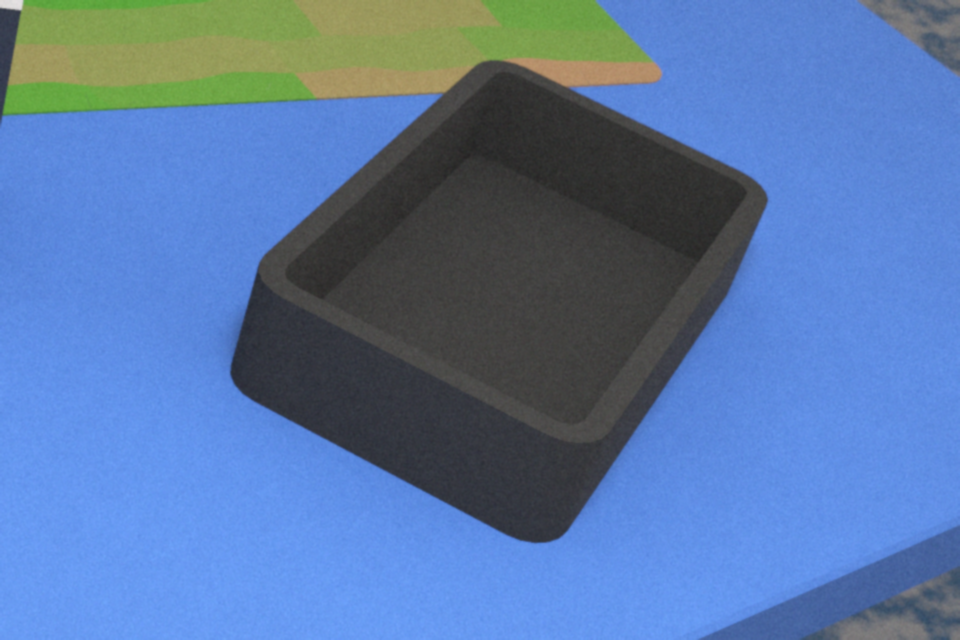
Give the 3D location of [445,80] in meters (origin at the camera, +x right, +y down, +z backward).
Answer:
(-0.013, -0.090, -0.788)

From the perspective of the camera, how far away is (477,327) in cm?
66.5

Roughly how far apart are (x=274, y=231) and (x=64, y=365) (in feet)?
0.346

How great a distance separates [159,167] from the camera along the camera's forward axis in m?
0.691

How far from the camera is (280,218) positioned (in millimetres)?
687

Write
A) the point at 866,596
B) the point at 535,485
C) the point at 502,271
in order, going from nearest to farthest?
the point at 535,485 < the point at 866,596 < the point at 502,271

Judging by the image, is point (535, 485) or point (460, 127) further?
point (460, 127)

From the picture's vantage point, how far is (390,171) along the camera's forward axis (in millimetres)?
656

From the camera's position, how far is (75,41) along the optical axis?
73.6 cm

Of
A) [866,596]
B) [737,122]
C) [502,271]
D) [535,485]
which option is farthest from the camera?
[737,122]

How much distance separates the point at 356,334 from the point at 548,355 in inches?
3.85

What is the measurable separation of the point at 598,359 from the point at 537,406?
0.038 m

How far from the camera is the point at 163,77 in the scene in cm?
73.4

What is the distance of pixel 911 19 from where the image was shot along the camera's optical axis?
2.837 metres

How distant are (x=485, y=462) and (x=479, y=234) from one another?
0.459 feet

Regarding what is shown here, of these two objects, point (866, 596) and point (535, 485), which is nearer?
point (535, 485)

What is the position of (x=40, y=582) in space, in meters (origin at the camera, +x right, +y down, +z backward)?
(-0.111, 0.066, -0.530)

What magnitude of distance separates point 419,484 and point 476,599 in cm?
4.4

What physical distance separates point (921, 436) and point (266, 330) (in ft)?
0.758

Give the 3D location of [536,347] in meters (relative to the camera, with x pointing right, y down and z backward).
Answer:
(0.018, 0.009, -0.666)

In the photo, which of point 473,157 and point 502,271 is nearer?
point 502,271

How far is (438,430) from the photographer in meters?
0.587

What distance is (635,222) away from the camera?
2.415 ft
